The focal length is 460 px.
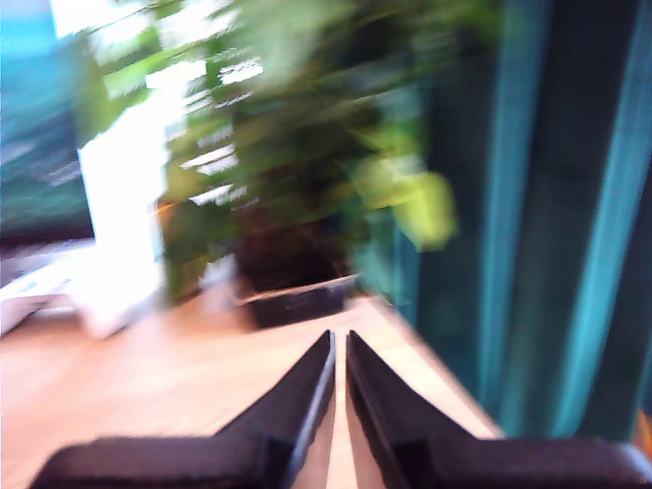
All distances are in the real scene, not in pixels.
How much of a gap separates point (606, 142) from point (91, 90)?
538 mm

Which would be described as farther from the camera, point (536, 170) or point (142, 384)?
point (536, 170)

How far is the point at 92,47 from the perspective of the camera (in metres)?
0.41

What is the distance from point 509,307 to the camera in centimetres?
69.1

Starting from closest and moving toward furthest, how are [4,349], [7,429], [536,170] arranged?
[7,429]
[4,349]
[536,170]

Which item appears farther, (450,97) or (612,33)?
(450,97)

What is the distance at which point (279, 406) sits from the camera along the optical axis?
8.8 cm

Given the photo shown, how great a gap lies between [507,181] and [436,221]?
0.24 m

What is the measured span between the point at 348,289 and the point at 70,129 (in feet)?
0.99

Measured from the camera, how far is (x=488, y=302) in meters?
0.69

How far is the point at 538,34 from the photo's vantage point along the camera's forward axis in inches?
22.20

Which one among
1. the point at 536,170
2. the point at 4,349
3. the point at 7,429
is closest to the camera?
the point at 7,429

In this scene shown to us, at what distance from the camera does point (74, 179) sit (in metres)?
0.41

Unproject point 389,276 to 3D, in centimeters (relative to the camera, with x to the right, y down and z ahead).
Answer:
(7.8, 4.3, 62.3)

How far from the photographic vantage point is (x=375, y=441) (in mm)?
85

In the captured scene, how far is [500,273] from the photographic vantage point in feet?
2.21

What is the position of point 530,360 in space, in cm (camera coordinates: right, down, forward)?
(29.1, 17.0, 68.3)

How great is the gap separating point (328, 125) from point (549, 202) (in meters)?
0.34

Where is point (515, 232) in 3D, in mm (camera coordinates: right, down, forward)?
(258, -17, 653)

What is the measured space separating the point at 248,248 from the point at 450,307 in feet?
1.20

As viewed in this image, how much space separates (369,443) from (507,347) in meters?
0.69

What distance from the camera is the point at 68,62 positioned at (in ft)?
1.30

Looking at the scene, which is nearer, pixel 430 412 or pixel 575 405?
pixel 430 412
